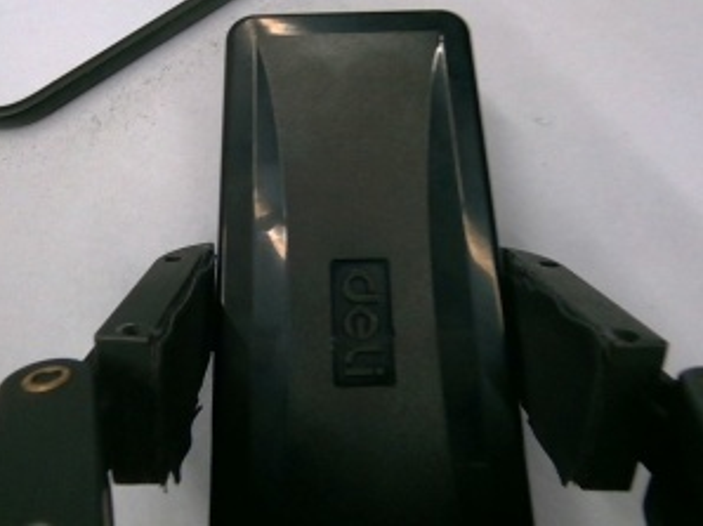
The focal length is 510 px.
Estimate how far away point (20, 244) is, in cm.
11.9
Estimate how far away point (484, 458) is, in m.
0.071
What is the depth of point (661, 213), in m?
0.120
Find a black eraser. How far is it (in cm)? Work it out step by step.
Location: (350, 253)
Edge pixels: (220, 268), (494, 268)
Apparent span = 494 - 220 = 274 px
True span: about 4.3 cm
Distance = focal length * true span / apparent span = 510 * 4.3 / 274 = 8.0 cm
